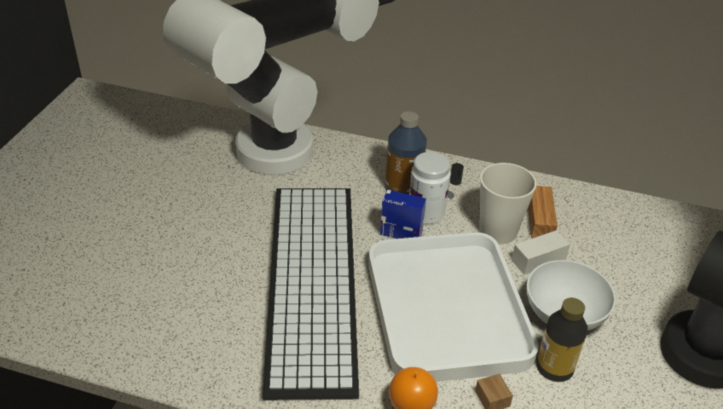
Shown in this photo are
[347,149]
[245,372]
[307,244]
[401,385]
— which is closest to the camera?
[401,385]

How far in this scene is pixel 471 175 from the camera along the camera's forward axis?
4.835ft

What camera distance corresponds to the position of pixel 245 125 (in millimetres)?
1508

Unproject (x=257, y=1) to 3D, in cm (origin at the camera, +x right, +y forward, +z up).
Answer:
(-16.9, 130.6, 32.9)

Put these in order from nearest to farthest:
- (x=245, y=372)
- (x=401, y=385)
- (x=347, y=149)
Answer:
(x=401, y=385) < (x=245, y=372) < (x=347, y=149)

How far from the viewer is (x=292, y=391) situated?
108.8 centimetres

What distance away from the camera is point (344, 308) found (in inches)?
47.18

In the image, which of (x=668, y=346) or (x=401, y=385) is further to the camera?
(x=668, y=346)

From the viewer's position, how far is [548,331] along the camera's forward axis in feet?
3.58

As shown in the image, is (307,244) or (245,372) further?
(307,244)

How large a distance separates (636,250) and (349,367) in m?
0.54

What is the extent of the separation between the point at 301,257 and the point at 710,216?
28.33 inches

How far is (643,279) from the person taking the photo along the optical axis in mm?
1290

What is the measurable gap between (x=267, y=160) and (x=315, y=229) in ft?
0.61

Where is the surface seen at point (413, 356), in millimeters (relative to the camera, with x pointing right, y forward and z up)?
(75, 1153, -217)

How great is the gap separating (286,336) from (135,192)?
0.43 m

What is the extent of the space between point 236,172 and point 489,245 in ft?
1.56

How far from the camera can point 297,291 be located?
122.1cm

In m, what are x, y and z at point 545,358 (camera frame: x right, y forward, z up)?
(0.254, 1.118, -0.213)

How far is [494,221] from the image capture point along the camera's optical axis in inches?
51.40

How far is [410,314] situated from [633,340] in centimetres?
33.0

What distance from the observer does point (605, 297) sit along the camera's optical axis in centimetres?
121.5

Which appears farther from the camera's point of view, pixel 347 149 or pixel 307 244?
pixel 347 149
